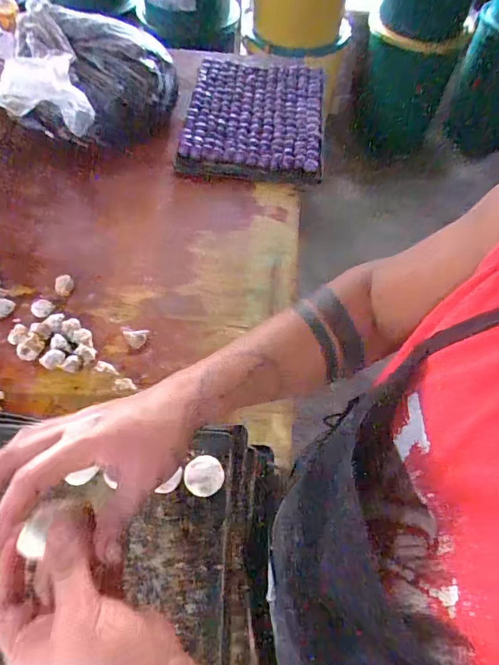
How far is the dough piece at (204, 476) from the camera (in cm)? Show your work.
Edges: (204, 454), (204, 497)
Physical size ≈ 5.5 cm
Apparent size = 497 - 454 = 43 px
Focal length ≈ 430 px
Distance from the camera = focal length × physical size / apparent size = 430 × 5.5 / 43 = 55.0 cm
